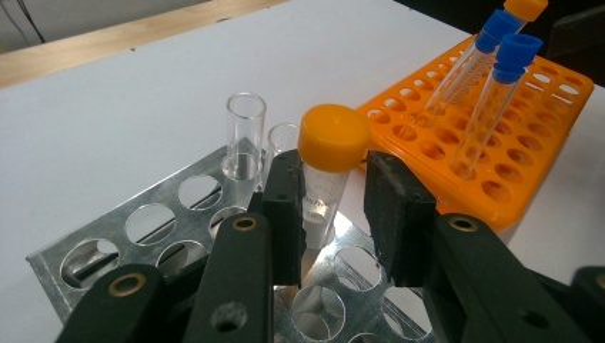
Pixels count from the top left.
Q: Which is closer to the camera if you compare the point at (465, 115) and the metal rack at (107, 236)?
A: the metal rack at (107, 236)
Q: Which is closer to where the photo was taken from, the point at (592, 162) or the orange-capped tube at (333, 135)?
A: the orange-capped tube at (333, 135)
Q: What's the range from the camera to the point at (253, 23)?
A: 15.9 in
Q: The point at (26, 70) — depth?
A: 12.7 in
